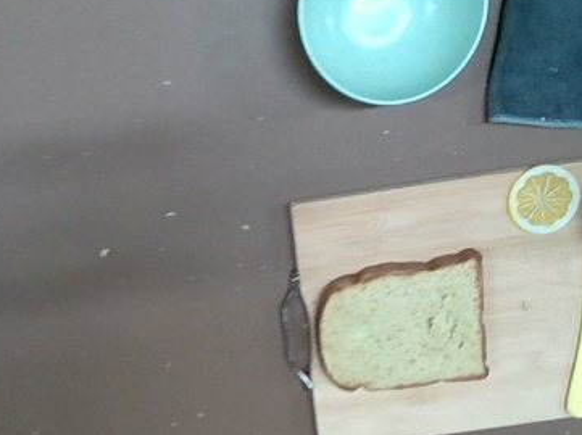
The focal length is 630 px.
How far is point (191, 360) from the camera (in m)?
0.568
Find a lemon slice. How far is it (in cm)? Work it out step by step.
Position in the image: (544, 197)
Endpoints: (508, 198), (579, 198)
Apparent span = 579 − 508 = 71 px
True span ≈ 5.9 cm
Distance = focal length × true span / apparent span = 630 × 5.9 / 71 = 52.4 cm
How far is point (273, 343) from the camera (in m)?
0.564
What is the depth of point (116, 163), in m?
0.519
